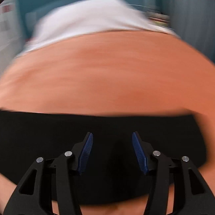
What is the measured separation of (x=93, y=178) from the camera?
0.12 meters

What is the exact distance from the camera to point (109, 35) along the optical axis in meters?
0.52

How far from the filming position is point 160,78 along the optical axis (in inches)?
9.45

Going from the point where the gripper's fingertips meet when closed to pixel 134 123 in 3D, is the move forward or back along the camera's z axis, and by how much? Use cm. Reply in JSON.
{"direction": "forward", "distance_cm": 3.5}

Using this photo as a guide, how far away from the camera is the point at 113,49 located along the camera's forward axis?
0.36 meters

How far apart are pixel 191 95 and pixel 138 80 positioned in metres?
0.15

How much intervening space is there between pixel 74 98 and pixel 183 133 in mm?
230

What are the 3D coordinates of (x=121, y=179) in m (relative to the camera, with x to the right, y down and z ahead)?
(0.019, 0.101, 0.115)

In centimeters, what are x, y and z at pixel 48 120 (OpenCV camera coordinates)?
(-11.8, 2.5, 17.8)

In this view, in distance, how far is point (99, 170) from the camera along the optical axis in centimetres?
12.5

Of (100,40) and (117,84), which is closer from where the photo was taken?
(117,84)

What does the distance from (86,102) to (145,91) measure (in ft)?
0.43

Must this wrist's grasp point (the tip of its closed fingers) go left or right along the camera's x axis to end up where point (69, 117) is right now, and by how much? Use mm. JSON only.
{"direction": "left", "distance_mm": 76}

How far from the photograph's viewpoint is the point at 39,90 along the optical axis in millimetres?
252

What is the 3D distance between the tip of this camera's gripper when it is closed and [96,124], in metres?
0.05

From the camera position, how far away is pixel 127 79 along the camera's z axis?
0.24 meters

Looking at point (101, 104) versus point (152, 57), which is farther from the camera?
point (152, 57)

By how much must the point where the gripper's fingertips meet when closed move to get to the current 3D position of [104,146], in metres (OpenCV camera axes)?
(-0.010, 0.022, 0.016)

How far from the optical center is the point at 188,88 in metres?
0.21

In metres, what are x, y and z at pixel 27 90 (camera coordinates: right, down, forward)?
(-0.274, -0.058, 0.265)

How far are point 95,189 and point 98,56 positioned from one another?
36.8 centimetres

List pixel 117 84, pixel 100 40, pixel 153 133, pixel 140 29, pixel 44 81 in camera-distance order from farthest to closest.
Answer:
pixel 140 29 → pixel 100 40 → pixel 44 81 → pixel 117 84 → pixel 153 133

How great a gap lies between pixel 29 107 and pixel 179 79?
1.416 ft

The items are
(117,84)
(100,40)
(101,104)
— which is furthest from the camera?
(100,40)

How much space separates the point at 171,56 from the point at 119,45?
0.23 meters

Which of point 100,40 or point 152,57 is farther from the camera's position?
point 100,40

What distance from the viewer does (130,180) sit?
113 mm
